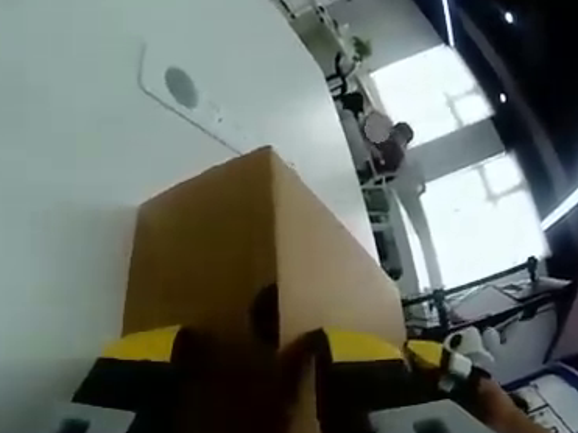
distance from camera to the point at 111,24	196 millimeters
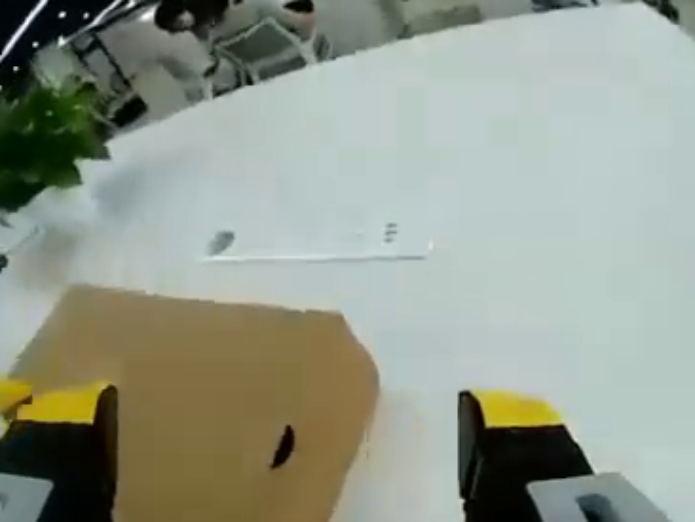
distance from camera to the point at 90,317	295 millimeters
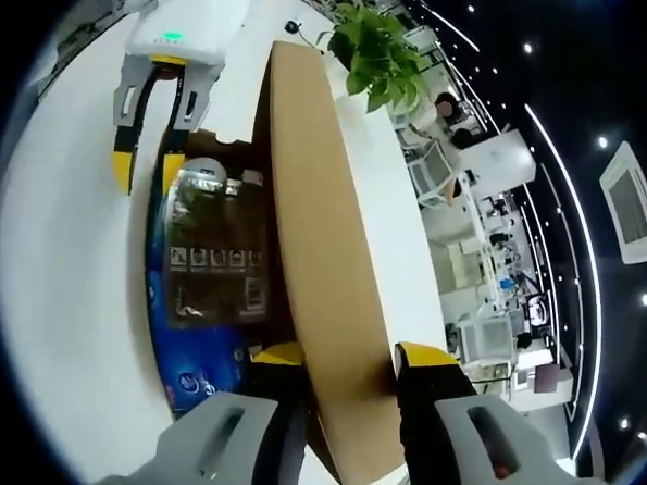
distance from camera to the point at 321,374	79 millimeters
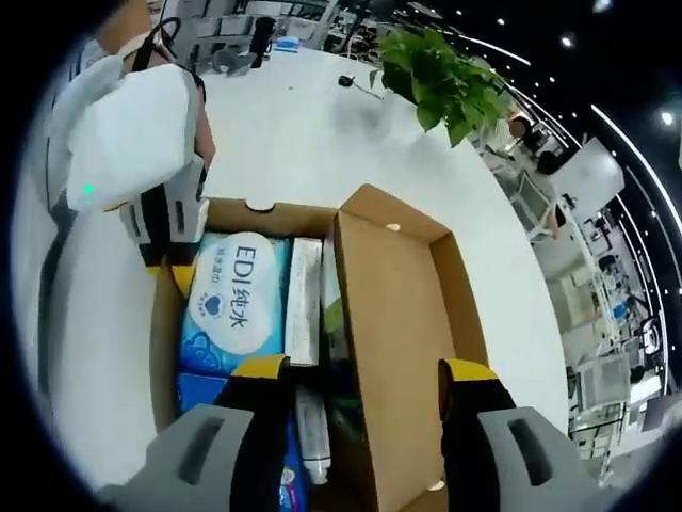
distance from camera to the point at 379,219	222 millimeters
